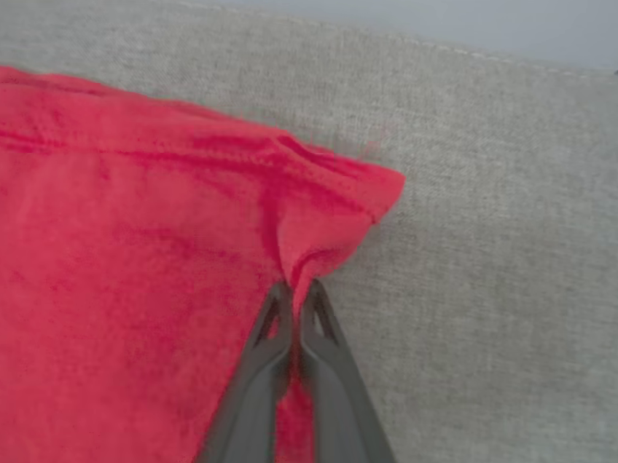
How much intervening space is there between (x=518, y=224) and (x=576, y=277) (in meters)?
0.029

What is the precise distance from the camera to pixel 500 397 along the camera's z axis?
5.05 inches

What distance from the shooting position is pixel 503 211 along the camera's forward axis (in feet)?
0.446

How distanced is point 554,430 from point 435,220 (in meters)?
0.085

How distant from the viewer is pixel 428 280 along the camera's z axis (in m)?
0.131

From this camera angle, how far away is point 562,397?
0.130 meters

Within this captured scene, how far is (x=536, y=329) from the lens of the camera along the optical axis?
132mm

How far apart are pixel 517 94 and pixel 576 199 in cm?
4.6

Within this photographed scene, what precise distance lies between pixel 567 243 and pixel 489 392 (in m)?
0.062

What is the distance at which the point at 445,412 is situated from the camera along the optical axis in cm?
12.6

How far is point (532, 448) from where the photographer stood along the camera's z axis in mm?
128

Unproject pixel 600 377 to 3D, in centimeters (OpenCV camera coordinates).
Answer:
(10.6, 5.3, 13.3)

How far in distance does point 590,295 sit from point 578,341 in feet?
0.057

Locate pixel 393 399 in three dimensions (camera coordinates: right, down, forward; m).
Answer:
(0.029, 0.058, 0.125)

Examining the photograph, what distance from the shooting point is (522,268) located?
135 mm

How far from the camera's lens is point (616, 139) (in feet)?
0.475

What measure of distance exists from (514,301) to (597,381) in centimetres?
4.2

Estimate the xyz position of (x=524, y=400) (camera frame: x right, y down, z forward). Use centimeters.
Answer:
(7.5, 5.9, 12.9)
